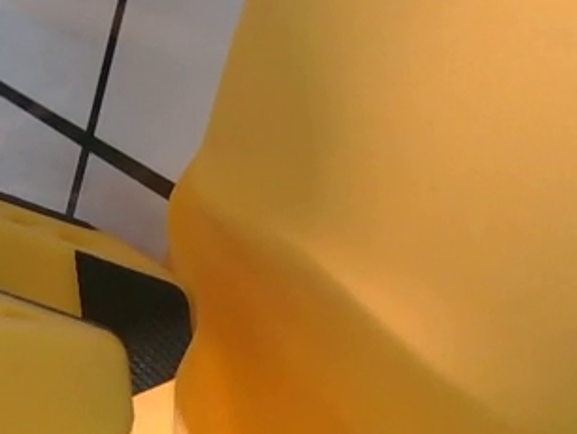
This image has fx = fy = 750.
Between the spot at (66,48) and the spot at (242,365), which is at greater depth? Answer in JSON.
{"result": "spot at (66,48)"}
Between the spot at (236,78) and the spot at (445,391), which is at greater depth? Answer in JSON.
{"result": "spot at (236,78)"}
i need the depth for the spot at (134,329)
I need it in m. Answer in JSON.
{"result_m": 0.129}
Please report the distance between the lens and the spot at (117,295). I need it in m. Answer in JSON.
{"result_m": 0.129}
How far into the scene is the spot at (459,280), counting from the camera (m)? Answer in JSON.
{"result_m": 0.110}
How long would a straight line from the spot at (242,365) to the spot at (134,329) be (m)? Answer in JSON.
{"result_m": 0.021}
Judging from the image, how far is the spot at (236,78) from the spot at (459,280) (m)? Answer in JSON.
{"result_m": 0.060}
